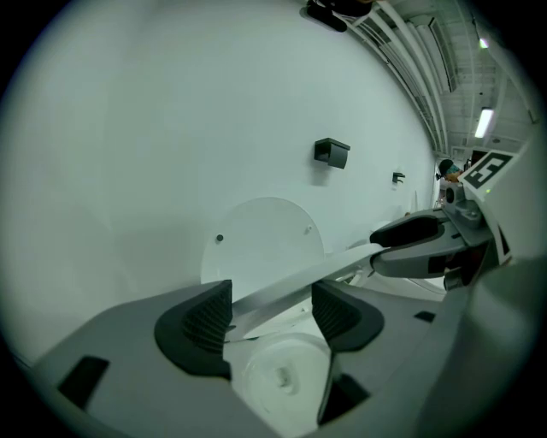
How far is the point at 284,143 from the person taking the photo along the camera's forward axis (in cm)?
55.8

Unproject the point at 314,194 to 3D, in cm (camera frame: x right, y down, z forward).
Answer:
(24.7, -13.1, 69.8)

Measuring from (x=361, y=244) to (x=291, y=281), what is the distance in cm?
127.4

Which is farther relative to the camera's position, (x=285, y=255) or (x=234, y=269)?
(x=285, y=255)

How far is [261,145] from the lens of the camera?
526mm

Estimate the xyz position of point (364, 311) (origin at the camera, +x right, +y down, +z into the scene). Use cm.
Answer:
(4.1, 4.1, 4.2)

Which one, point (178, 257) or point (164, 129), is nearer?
point (164, 129)

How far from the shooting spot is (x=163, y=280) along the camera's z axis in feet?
1.706

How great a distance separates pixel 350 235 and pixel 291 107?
96.9cm

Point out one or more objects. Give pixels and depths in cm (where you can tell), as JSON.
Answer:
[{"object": "bowl", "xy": [277, 376]}, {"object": "black fitting", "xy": [332, 151], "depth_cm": 54.8}]

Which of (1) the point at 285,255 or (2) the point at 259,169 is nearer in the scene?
(1) the point at 285,255

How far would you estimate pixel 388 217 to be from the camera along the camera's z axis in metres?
1.147

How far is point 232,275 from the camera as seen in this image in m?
0.303

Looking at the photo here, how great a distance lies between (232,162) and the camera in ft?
1.665

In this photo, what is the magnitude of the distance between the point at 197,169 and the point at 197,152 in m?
0.070

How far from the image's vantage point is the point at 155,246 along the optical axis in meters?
0.471

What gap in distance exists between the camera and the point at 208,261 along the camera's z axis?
0.276 meters

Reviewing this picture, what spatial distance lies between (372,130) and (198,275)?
153.9 cm
